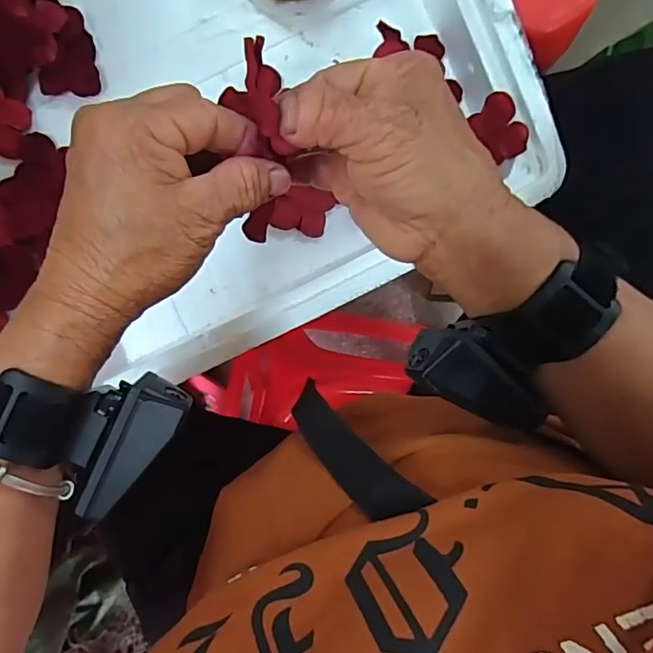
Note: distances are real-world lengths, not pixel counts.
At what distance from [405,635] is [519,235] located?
163 mm

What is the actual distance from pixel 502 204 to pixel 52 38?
0.361 m

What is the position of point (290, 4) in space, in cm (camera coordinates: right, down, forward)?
(-3.1, -23.6, 39.5)

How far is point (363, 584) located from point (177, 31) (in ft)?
1.396

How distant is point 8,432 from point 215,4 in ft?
1.257

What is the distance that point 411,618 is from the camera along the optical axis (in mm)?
167

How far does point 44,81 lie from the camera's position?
0.389 metres

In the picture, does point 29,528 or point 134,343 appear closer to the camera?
point 29,528

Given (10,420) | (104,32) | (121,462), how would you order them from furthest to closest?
(104,32) > (121,462) > (10,420)

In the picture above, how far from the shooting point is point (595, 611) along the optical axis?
0.153m

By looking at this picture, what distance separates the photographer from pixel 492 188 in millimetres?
236

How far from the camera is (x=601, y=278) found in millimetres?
249

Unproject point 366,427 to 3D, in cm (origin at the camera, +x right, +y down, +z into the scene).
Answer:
(2.1, 6.0, 30.5)

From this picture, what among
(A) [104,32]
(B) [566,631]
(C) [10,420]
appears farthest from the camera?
(A) [104,32]

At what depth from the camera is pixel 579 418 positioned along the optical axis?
10.69 inches

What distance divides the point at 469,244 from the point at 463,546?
0.124 metres

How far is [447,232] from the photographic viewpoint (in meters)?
0.238

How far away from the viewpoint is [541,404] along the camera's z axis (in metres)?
0.278

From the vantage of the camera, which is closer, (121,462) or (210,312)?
(121,462)

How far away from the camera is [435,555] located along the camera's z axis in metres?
0.186

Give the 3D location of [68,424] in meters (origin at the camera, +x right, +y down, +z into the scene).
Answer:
(-0.114, 0.043, 0.209)

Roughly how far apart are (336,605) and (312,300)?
25.2 cm

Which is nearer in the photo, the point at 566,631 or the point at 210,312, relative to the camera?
the point at 566,631
